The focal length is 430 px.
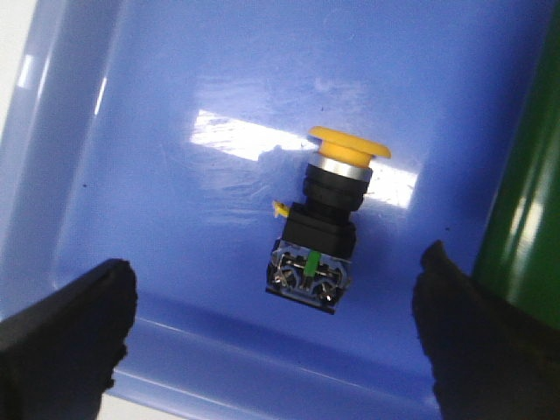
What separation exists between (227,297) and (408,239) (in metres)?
0.10

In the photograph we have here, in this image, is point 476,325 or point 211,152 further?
point 211,152

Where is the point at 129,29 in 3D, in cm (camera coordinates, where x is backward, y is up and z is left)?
(-22.4, 8.4, 7.8)

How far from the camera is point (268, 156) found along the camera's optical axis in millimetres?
222

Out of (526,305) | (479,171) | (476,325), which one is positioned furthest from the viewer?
(479,171)

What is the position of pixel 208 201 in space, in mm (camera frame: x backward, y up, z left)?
(-225, -6, 38)

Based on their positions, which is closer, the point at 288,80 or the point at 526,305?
the point at 526,305

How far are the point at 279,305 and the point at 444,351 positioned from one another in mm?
137

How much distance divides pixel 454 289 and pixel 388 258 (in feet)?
0.42

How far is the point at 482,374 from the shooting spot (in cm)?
7.9

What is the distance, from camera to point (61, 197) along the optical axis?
8.71 inches

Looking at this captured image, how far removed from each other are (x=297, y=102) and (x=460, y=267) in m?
0.12

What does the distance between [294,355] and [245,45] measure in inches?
6.41

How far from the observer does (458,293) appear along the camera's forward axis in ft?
0.30

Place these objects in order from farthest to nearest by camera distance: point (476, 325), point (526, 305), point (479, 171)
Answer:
point (479, 171) > point (526, 305) > point (476, 325)

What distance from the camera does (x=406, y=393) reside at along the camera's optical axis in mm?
221

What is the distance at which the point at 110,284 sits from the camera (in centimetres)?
9.4

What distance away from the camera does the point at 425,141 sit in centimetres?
21.5

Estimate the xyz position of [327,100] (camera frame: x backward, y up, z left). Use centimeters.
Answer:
(-21.9, 4.6, -2.4)

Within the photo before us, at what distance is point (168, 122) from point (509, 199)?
162mm

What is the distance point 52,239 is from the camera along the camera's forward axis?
22.4 cm

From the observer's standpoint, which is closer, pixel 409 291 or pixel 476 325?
pixel 476 325

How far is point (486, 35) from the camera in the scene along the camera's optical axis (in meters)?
0.21
